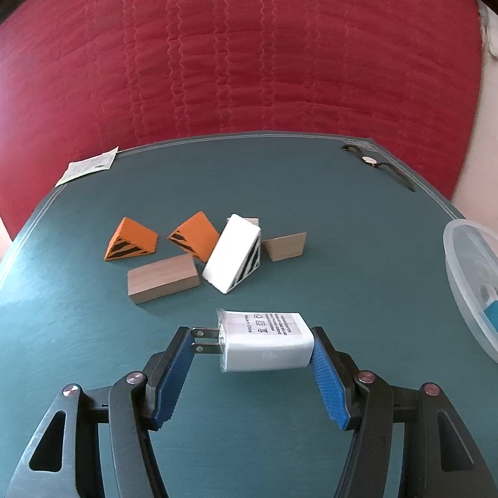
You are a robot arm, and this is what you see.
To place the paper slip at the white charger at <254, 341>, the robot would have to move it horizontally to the right in the image.
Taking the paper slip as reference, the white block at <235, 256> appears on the right side in the photo.
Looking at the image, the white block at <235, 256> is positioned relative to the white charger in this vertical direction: up.
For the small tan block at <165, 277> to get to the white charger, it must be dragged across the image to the right.
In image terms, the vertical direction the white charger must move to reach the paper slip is up.
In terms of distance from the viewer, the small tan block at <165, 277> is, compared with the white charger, farther.
